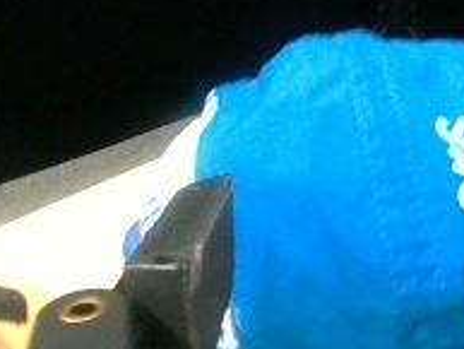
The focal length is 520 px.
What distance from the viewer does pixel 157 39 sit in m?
1.265

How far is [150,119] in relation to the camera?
1.381 meters

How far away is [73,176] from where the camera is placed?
4.569 feet

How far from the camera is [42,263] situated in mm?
469

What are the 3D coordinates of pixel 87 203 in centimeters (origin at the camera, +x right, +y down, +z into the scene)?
(-13.6, 2.9, 52.6)

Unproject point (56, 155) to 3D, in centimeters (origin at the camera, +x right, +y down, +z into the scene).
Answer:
(-41.9, -4.5, 134.0)

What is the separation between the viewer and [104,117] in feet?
4.352

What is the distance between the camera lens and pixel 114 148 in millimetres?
1445

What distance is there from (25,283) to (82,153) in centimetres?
94.5

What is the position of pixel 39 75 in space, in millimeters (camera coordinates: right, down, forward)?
(-411, -213, 1209)

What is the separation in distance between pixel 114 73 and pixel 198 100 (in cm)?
23.1

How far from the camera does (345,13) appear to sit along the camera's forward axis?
1427 mm

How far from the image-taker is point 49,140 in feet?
4.295

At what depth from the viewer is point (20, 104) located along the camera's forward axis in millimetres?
1230

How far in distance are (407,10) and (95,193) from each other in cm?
120.1
